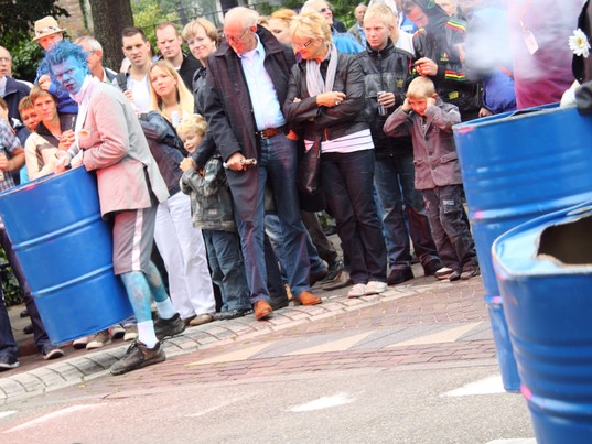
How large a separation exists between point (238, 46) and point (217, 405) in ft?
10.7

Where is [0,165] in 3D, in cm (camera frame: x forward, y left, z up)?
(979, 223, 43)

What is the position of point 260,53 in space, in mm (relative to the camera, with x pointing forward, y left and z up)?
(9319, 257, 1228)

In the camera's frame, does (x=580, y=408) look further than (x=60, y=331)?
No

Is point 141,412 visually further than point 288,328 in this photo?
No

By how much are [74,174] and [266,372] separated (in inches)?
74.1

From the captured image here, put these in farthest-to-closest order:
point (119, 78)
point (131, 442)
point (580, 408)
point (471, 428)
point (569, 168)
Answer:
1. point (119, 78)
2. point (131, 442)
3. point (471, 428)
4. point (569, 168)
5. point (580, 408)

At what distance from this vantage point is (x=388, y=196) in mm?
9585

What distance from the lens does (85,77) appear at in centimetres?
854

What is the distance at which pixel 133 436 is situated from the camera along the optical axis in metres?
6.46

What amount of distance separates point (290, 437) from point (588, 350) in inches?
125

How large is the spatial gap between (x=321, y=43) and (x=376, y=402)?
3728 millimetres

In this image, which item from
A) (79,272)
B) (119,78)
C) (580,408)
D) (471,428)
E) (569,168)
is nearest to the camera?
(580,408)

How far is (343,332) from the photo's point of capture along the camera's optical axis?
26.7 ft

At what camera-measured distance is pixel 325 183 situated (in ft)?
30.9

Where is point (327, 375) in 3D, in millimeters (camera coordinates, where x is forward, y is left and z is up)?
(6976, -174, -830)

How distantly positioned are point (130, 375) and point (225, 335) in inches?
34.5

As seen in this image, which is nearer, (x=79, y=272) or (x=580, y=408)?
(x=580, y=408)

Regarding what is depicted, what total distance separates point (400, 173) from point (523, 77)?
4151 mm

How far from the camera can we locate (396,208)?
377 inches

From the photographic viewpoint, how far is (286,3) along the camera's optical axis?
44.6 feet

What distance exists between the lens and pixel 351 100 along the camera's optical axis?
9109 mm

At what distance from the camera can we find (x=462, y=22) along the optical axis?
8.88 meters
